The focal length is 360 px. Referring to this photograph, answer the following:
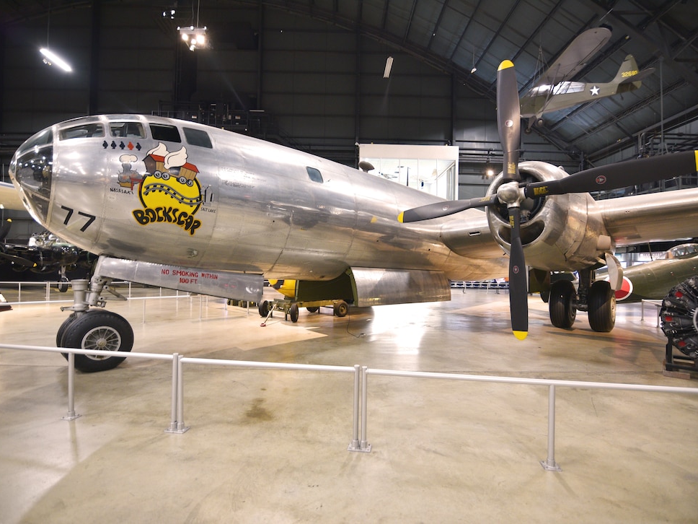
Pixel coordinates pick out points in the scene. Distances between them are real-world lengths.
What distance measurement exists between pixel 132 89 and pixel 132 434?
100 ft

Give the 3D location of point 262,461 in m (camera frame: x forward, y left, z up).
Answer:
(2.88, 0.69, -1.60)

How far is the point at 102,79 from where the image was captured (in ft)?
86.0

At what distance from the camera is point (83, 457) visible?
113 inches

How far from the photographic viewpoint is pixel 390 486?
8.40 ft

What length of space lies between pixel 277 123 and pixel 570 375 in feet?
82.8

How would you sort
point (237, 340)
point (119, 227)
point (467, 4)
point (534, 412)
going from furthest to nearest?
point (467, 4)
point (237, 340)
point (119, 227)
point (534, 412)

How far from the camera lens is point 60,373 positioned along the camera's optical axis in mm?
5136

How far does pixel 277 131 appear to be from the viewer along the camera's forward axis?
2564cm

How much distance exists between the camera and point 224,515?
2.23 m

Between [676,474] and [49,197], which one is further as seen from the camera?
[49,197]

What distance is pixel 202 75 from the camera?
2658 centimetres

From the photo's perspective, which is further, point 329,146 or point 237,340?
point 329,146

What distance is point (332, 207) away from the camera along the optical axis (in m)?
6.93

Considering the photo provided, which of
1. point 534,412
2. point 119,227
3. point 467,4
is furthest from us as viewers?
point 467,4

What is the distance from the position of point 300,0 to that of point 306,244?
87.8 ft

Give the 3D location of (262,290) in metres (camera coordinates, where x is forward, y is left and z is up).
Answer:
(6.31, 1.53, -0.50)

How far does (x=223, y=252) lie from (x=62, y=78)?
30.4 metres

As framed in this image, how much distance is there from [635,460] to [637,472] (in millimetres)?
218

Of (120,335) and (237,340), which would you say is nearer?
(120,335)

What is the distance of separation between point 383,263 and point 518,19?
18.5 meters

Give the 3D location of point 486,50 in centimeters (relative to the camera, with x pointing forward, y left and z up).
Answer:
(2270, -871, 1339)

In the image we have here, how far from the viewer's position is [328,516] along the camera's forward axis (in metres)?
2.24
